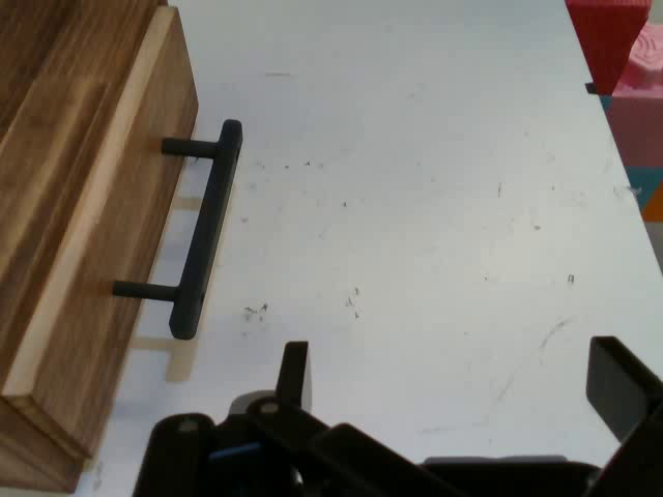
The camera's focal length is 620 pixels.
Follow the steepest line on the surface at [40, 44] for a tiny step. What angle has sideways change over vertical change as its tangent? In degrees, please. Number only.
89
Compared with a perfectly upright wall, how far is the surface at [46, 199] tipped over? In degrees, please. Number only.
62
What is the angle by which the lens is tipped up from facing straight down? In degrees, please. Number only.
35
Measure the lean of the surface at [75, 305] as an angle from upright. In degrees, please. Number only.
0
